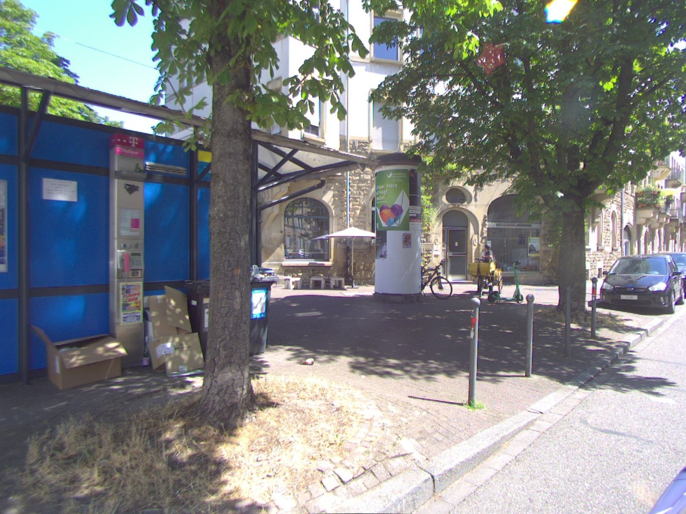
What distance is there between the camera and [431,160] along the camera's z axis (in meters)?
9.83

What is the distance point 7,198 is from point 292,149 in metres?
2.99

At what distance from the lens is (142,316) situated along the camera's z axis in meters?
5.21

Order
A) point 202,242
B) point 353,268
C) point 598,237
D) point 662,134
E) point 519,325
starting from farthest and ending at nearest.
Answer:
point 598,237 > point 353,268 > point 662,134 > point 519,325 > point 202,242

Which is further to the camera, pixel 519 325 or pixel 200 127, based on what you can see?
pixel 519 325

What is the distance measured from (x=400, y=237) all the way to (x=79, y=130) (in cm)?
845

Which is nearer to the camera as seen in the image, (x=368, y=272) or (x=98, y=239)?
(x=98, y=239)

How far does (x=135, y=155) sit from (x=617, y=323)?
349 inches

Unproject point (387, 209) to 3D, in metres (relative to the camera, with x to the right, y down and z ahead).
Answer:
(1.28, -1.29, 11.97)

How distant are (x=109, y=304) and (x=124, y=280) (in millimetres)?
375

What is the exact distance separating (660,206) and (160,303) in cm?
3387

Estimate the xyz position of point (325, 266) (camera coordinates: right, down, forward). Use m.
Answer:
(-0.67, 0.37, 16.88)

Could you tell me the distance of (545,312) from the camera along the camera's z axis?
368 inches

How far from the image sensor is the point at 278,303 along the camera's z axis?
11111mm

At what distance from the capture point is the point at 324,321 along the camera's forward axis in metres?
8.21

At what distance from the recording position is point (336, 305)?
1084cm

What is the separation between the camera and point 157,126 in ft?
9.95

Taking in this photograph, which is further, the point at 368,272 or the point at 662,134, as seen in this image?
the point at 368,272

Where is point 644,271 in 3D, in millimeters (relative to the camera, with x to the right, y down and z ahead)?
(8555, 409, 11746)

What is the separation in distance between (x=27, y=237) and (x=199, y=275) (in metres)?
1.87

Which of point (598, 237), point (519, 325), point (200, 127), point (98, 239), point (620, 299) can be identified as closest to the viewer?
point (200, 127)

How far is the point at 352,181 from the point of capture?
17.1 m

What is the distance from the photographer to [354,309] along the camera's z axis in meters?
10.1
